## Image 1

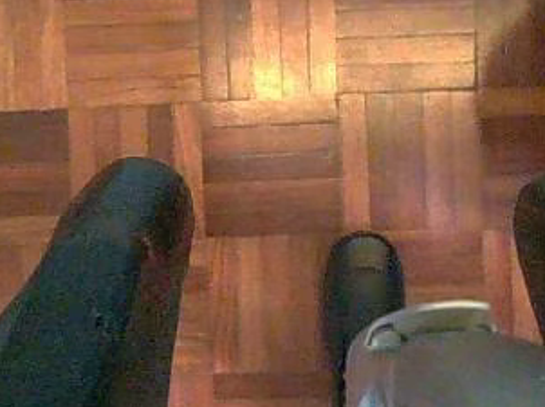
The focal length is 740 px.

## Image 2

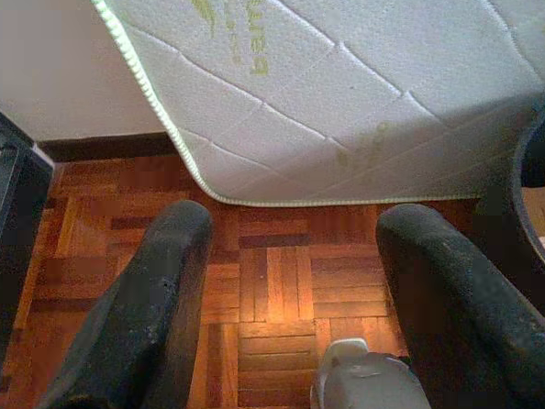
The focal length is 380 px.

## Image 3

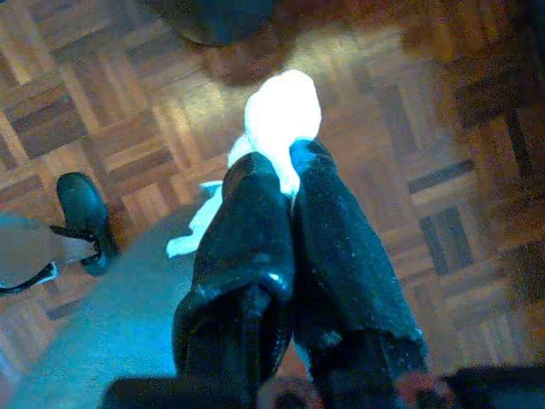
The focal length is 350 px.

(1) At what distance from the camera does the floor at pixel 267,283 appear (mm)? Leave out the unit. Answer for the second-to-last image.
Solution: 645
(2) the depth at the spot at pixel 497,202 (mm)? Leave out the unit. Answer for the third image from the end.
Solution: 653
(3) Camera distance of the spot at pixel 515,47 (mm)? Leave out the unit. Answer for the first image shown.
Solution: 639
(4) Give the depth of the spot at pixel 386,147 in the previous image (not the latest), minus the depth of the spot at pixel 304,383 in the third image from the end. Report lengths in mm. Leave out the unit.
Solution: -161
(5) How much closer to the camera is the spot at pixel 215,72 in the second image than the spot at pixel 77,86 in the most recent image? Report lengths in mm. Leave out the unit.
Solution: 233
